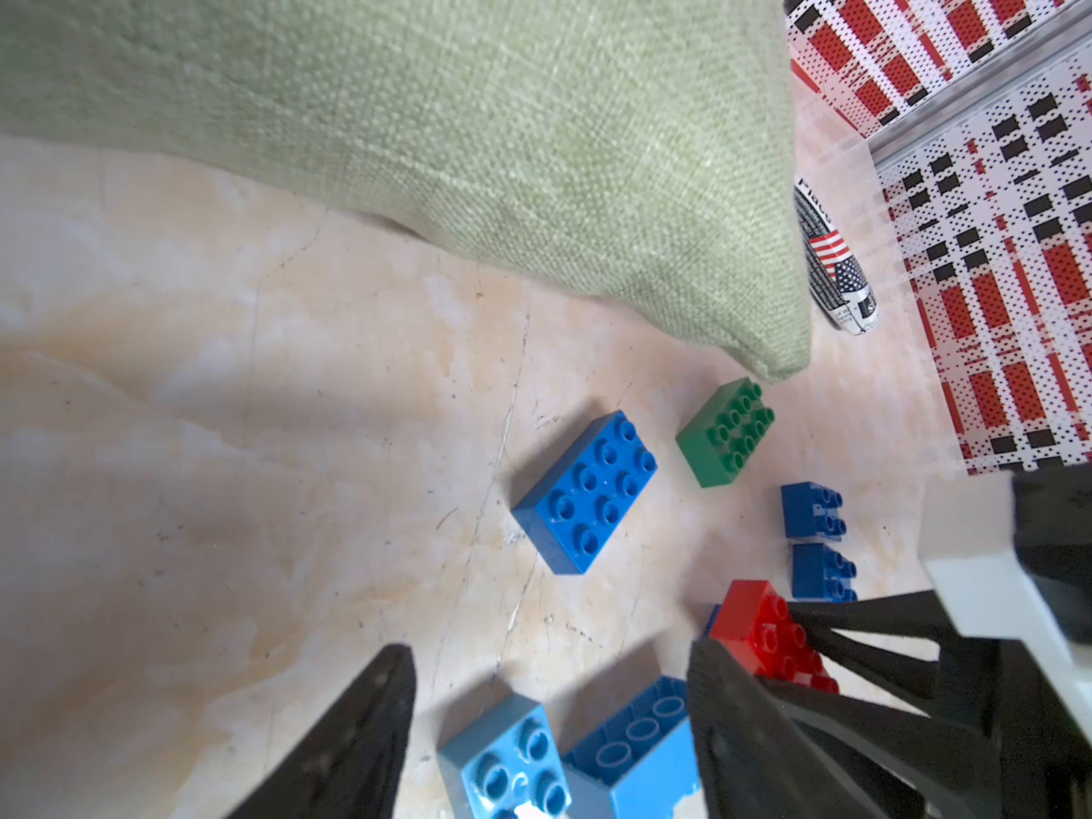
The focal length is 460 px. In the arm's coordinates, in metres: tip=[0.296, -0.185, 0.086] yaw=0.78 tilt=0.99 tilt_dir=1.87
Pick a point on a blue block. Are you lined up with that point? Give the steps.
Blue block: pixel (572, 510)
Where the gripper would land if lowered straight down: (416, 638)
Offset right in the image ≈ 0.050 m
Offset up in the image ≈ 0.041 m
Image right, in the arm's axes = (cos(yaw), sin(yaw)) = (cos(0.78), sin(0.78)) = (0.711, 0.703)
Image up, in the arm's axes = (-sin(yaw), cos(yaw)) = (-0.703, 0.711)
Move = offset right × image right + offset up × image up = 0.050 × (0.711, 0.703) + 0.041 × (-0.703, 0.711) = (0.007, 0.064) m
Goal = tip + move = (0.296, -0.185) + (0.007, 0.064) = (0.303, -0.121) m
Distance to move = √(0.007² + 0.064²) = 0.064 m
Lined up (within 0.02 m)? 0.064 ≥ 0.02, so no
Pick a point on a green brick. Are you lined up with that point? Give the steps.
Green brick: pixel (717, 441)
Where the gripper would land if lowered straight down: (416, 638)
Offset right in the image ≈ 0.145 m
Offset up in the image ≈ 0.081 m
Image right, in the arm's axes = (cos(yaw), sin(yaw)) = (cos(0.78), sin(0.78)) = (0.711, 0.703)
Image up, in the arm's axes = (-sin(yaw), cos(yaw)) = (-0.703, 0.711)
Move = offset right × image right + offset up × image up = 0.145 × (0.711, 0.703) + 0.081 × (-0.703, 0.711) = (0.046, 0.160) m
Goal = tip + move = (0.296, -0.185) + (0.046, 0.160) = (0.342, -0.025) m
Distance to move = √(0.046² + 0.160²) = 0.166 m
Lined up (within 0.02 m)? 0.166 ≥ 0.02, so no
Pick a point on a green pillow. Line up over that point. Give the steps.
Green pillow: pixel (572, 138)
Where the gripper would land if lowered straight down: (416, 638)
Offset right in the image ≈ -0.013 m, ignoring height (the point only appears right of the landing spot because of the viewpoint)
Offset up in the image ≈ 0.104 m
Image right, in the arm's axes = (cos(yaw), sin(yaw)) = (cos(0.78), sin(0.78)) = (0.711, 0.703)
Image up, in the arm's axes = (-sin(yaw), cos(yaw)) = (-0.703, 0.711)
Move = offset right × image right + offset up × image up = -0.013 × (0.711, 0.703) + 0.104 × (-0.703, 0.711) = (-0.082, 0.065) m
Goal = tip + move = (0.296, -0.185) + (-0.082, 0.065) = (0.214, -0.120) m
Distance to move = √((-0.082)² + 0.065²) = 0.105 m
Lined up already (within 0.02 m)? 0.105 ≥ 0.02, so no
